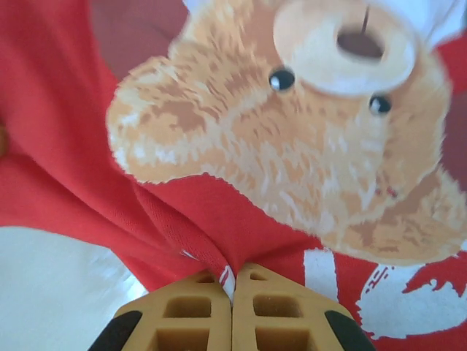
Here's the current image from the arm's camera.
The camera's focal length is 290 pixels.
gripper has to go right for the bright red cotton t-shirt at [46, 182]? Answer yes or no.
No.
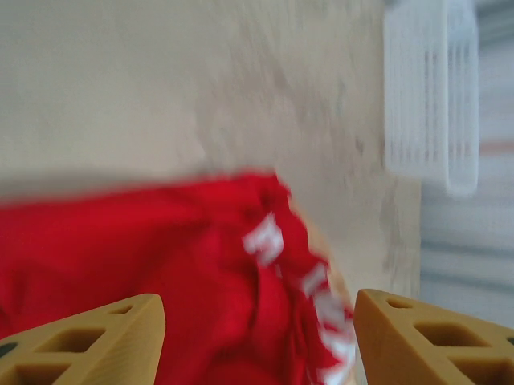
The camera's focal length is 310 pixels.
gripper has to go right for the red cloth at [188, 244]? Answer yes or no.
No.
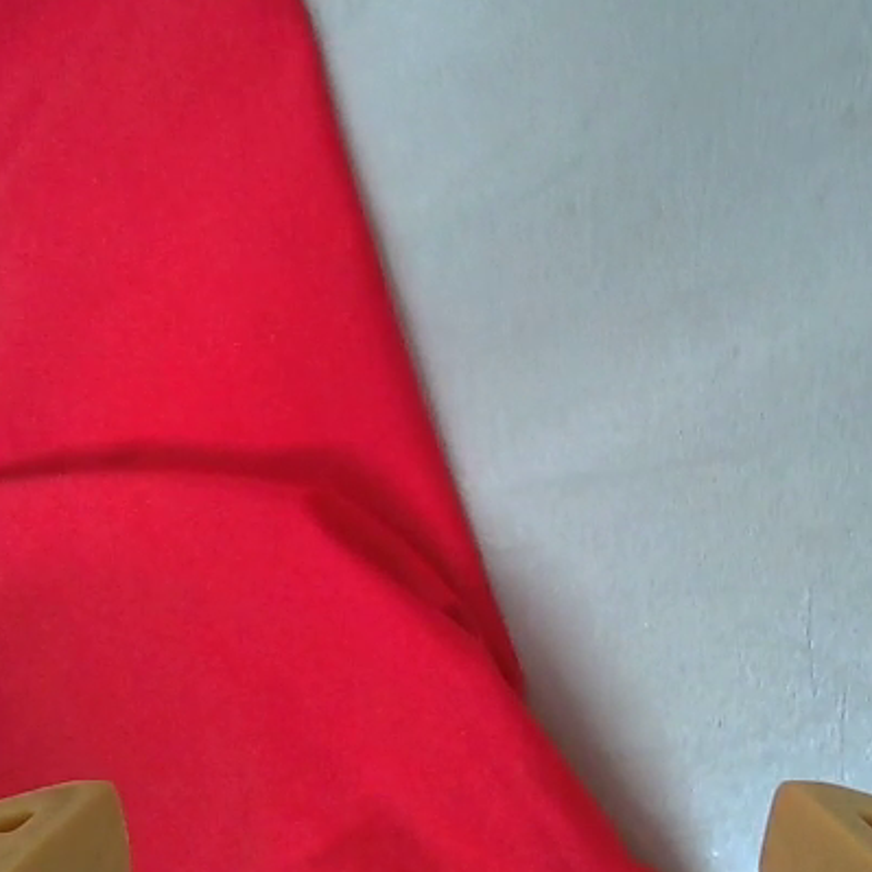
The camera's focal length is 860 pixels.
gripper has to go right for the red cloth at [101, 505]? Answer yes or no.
No.
